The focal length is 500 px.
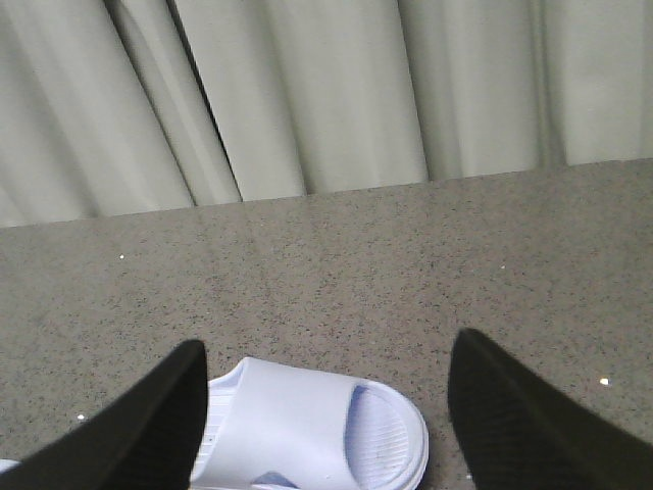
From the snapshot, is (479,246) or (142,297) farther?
(142,297)

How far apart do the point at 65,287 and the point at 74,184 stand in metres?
0.218

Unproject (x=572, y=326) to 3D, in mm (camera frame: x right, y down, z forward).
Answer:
(190, 72, 395)

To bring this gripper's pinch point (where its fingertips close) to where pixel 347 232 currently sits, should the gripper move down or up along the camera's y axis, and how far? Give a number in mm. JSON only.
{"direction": "up", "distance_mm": 34}

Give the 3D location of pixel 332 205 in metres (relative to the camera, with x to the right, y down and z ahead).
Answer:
(0.002, -0.038, 0.649)

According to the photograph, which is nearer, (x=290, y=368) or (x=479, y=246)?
(x=290, y=368)

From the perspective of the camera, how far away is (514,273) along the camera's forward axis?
463mm

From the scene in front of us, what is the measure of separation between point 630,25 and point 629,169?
0.514 ft

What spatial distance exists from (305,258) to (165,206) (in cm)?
29.4

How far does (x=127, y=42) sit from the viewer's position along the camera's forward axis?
2.101 ft

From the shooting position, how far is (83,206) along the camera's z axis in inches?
30.36

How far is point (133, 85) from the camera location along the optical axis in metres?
0.658

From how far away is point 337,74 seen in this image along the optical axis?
62.2 centimetres

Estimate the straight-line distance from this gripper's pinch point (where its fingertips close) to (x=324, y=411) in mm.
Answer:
213

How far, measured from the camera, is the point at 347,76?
24.18 inches

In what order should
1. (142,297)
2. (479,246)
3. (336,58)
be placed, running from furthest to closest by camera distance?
(336,58) → (142,297) → (479,246)

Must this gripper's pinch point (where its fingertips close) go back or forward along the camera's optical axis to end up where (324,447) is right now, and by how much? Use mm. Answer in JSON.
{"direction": "forward", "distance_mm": 178}

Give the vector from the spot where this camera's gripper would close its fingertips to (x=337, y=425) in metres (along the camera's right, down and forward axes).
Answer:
(0.003, 0.085, 0.189)

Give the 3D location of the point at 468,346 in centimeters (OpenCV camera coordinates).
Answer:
(2.8, 2.3, 10.3)

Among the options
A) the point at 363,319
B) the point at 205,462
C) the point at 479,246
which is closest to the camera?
the point at 205,462

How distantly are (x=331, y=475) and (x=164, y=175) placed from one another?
0.537 meters

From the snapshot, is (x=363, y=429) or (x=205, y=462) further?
(x=363, y=429)

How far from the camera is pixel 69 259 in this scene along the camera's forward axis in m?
0.664

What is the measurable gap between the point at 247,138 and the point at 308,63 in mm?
124

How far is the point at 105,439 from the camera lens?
75mm

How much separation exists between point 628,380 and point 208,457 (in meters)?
0.280

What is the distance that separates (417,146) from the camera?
642mm
